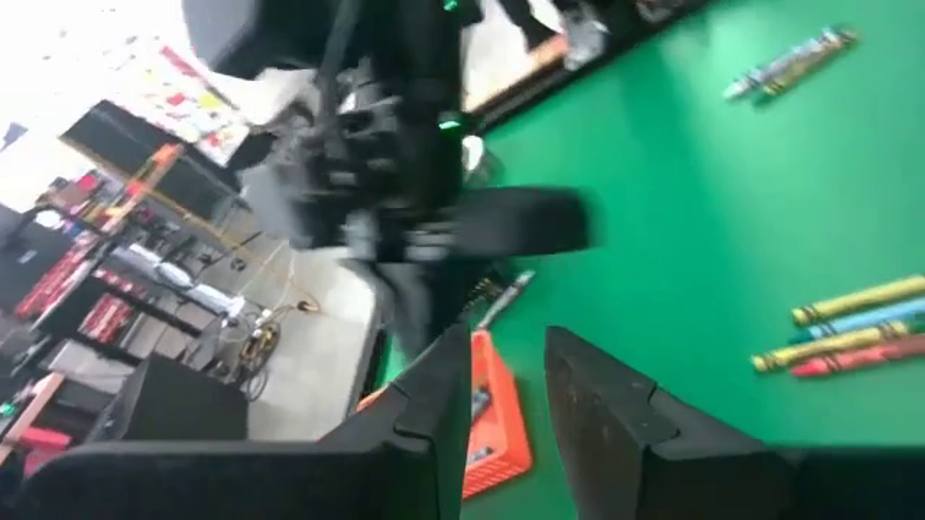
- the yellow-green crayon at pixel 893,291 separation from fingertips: 28.6 centimeters
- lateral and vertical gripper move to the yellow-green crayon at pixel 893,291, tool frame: right by 23.7 centimeters and down by 5.1 centimeters
